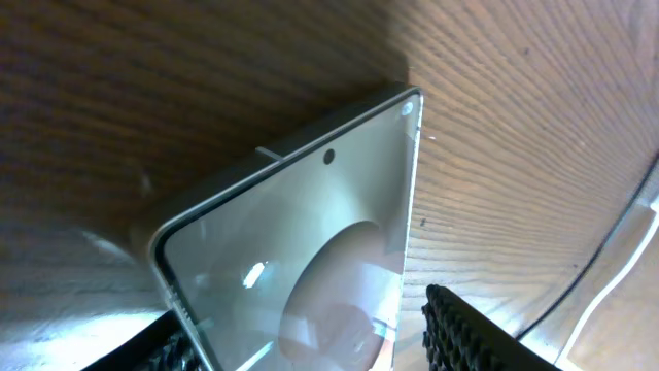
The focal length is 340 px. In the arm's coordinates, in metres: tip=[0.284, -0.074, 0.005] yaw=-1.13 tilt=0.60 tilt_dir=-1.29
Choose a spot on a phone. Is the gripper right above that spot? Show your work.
Phone: at (273, 247)
Going straight down, the gripper lands at: (324, 298)
Error right in the picture ≈ -0.014 m
Error up in the picture ≈ 0.027 m
Picture right, in the arm's axes = (cos(yaw), sin(yaw)) = (cos(-1.13), sin(-1.13)) = (0.427, -0.904)
Picture up, in the arm's axes = (-sin(yaw), cos(yaw)) = (0.904, 0.427)
Move = error right * picture right + error up * picture up = -0.014 * (0.427, -0.904) + 0.027 * (0.904, 0.427) = (0.018, 0.024) m
Target = tip + move = (0.284, -0.074) + (0.018, 0.024) = (0.302, -0.050) m
Distance to move = sqrt(0.018^2 + 0.024^2) = 0.030 m
Lined up (within 0.02 m)? 0.030 >= 0.02, so no
